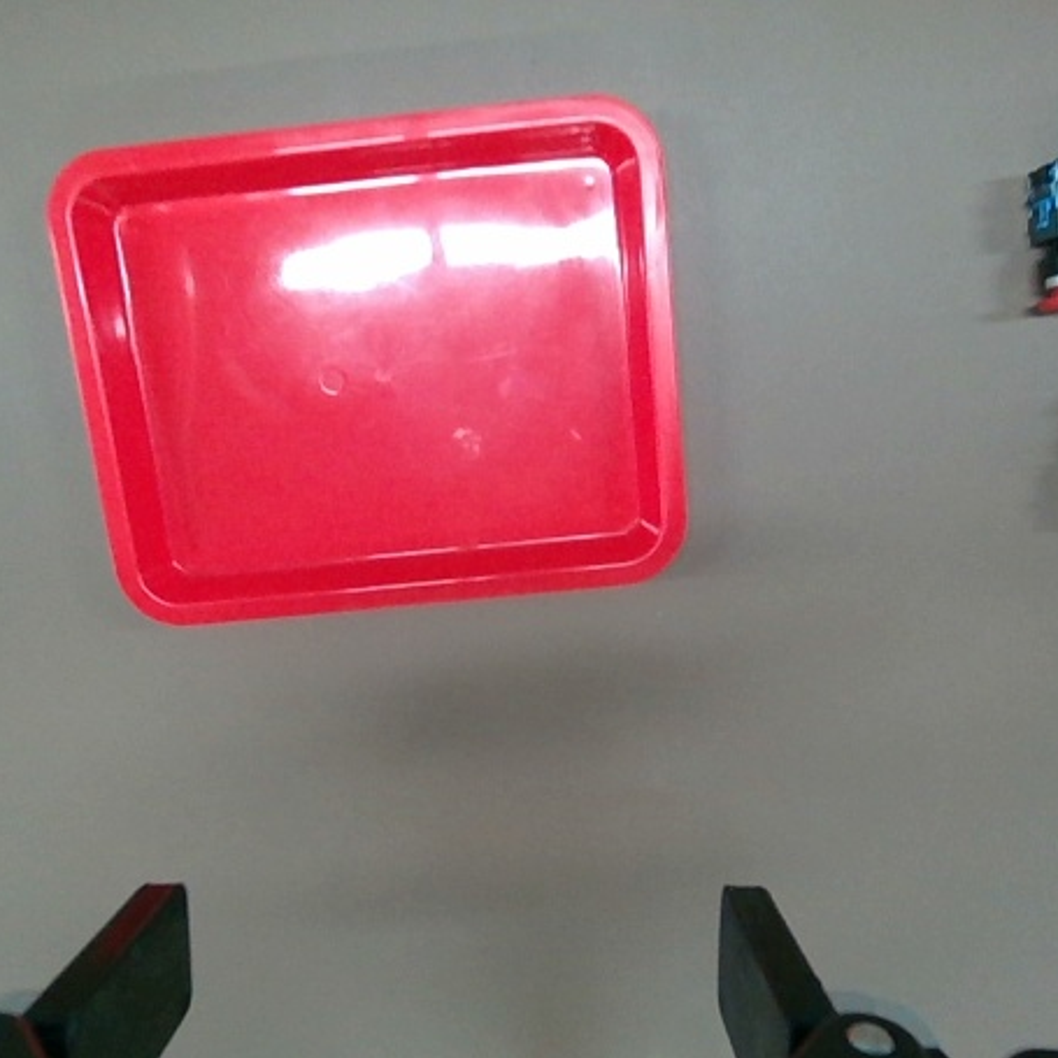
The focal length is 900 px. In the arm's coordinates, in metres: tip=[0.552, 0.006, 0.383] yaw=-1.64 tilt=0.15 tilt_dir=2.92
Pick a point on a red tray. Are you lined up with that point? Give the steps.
Red tray: at (375, 356)
Going straight down, the gripper lands at: (511, 516)
Error right in the picture ≈ -0.077 m
Error up in the picture ≈ 0.096 m
Picture right, in the arm's axes = (cos(yaw), sin(yaw)) = (cos(-1.64), sin(-1.64)) = (-0.069, -0.998)
Picture up, in the arm's axes = (-sin(yaw), cos(yaw)) = (0.998, -0.069)
Move = error right × picture right + error up × picture up = -0.077 × (-0.069, -0.998) + 0.096 × (0.998, -0.069) = (0.101, 0.070) m
New position = tip + move = (0.552, 0.006) + (0.101, 0.070) = (0.653, 0.076) m
Distance to move = √(0.101² + 0.070²) = 0.123 m
Lined up (within 0.02 m)? 0.123 ≥ 0.02, so no
